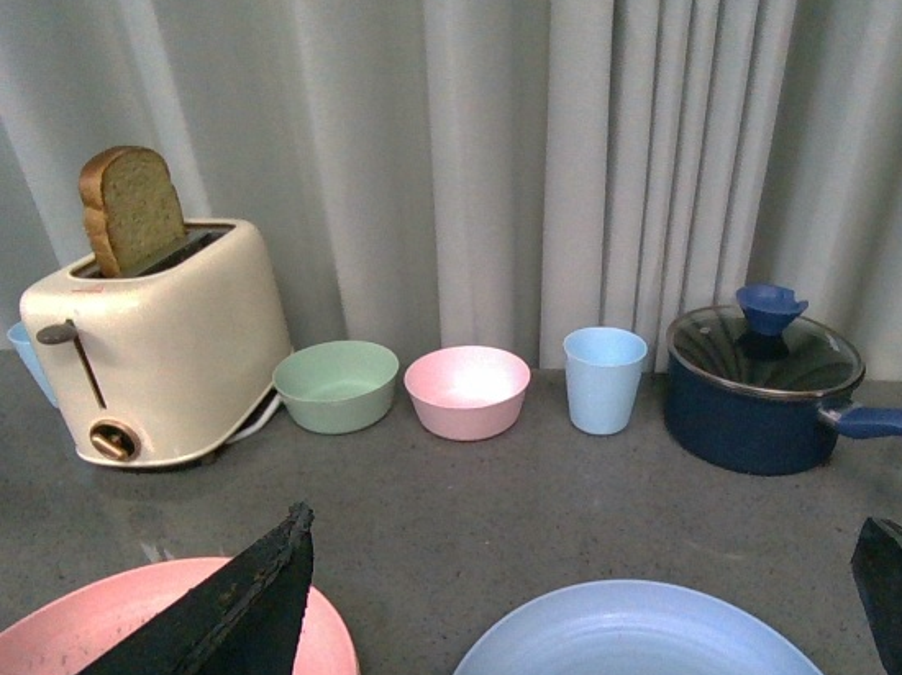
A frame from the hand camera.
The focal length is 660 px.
What's the remaining forward stroke to the pink plate at <45, 647> (millimetres)?
169

What's the sideways correction so the jaws line up with the pink plate at <45, 647> (millimetres)? Use signs: + is left.
283

